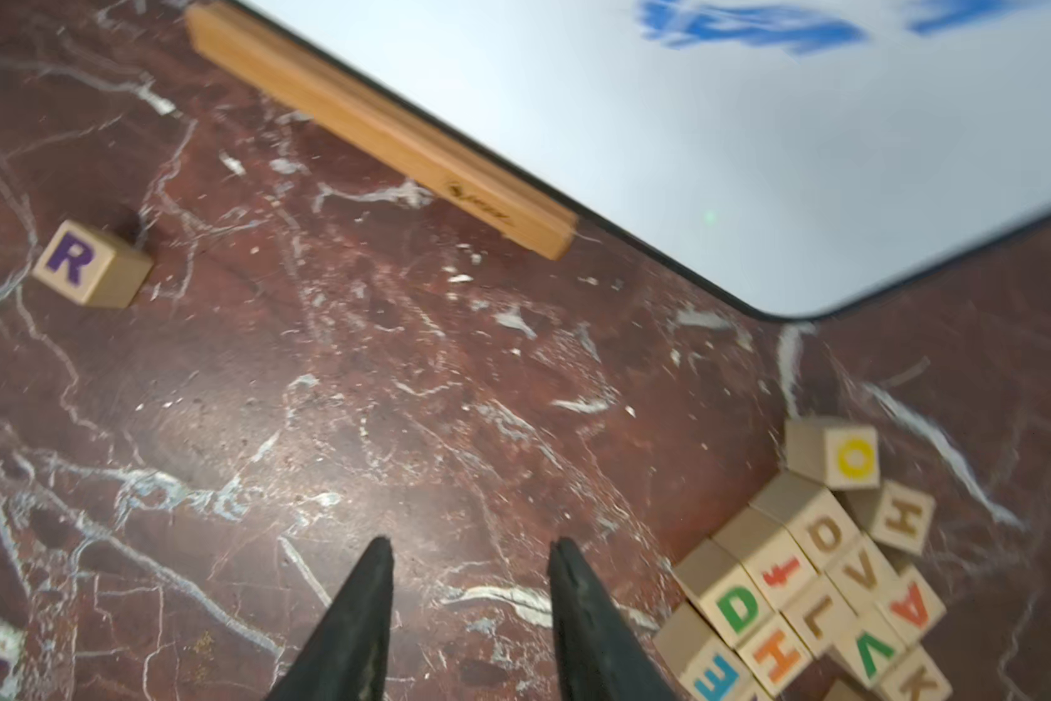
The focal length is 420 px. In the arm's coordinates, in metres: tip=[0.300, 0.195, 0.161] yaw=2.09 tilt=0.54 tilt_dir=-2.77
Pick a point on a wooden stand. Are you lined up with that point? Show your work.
Wooden stand: pixel (239, 44)
Going straight down, the gripper lands at: (449, 432)
Error right in the image ~ -0.096 m
Error up in the image ~ 0.169 m
Image right, in the arm's axes = (cos(yaw), sin(yaw)) = (cos(2.09), sin(2.09)) = (-0.496, 0.868)
Image up, in the arm's axes = (-sin(yaw), cos(yaw)) = (-0.868, -0.496)
Move = error right * image right + error up * image up = -0.096 * (-0.496, 0.868) + 0.169 * (-0.868, -0.496) = (-0.099, -0.167) m
Target = tip + move = (0.300, 0.195) + (-0.099, -0.167) = (0.201, 0.028) m
Length of the move = sqrt((-0.099)**2 + (-0.167)**2) = 0.194 m
Lined up (within 0.02 m)? 0.194 >= 0.02, so no
